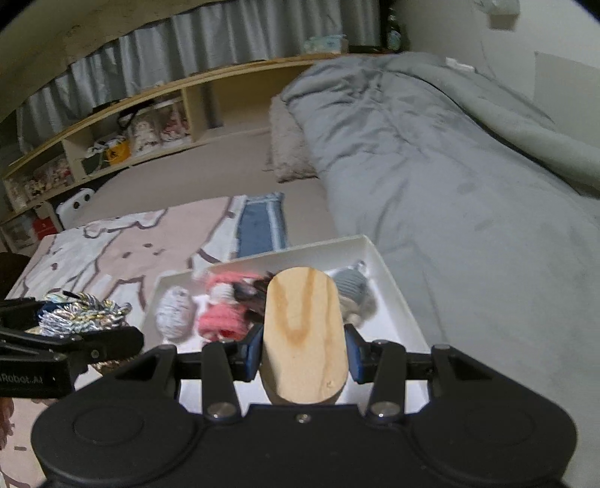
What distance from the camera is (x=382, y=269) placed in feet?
1.110

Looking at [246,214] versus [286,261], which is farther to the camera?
[246,214]

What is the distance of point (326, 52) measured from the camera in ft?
2.959

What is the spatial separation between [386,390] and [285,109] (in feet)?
2.908

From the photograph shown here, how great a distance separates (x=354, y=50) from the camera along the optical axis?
3.064 ft

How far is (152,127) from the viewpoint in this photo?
1043 millimetres

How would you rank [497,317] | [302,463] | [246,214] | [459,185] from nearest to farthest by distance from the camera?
[302,463] < [497,317] < [459,185] < [246,214]

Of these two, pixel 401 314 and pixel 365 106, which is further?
pixel 365 106

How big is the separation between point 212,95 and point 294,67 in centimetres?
41.6

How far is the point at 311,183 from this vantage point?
71.6cm

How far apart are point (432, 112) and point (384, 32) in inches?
37.08

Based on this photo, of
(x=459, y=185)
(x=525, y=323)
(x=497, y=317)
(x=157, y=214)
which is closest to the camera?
(x=525, y=323)

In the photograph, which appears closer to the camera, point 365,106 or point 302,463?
point 302,463

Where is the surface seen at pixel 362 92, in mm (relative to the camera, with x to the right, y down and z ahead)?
(149, -443, 634)

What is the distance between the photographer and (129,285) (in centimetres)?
43.7

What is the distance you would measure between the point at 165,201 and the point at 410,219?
2.169 ft

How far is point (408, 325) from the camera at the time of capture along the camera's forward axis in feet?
0.901

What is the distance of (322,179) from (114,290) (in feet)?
1.594

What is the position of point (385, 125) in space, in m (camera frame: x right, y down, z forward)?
(0.169, -0.289, 0.535)

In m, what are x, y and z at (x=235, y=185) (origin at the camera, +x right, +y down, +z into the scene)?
(-0.198, -0.208, 0.741)

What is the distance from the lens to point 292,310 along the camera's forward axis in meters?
0.131

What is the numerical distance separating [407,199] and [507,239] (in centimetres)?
17.0

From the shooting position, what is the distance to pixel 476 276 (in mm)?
223
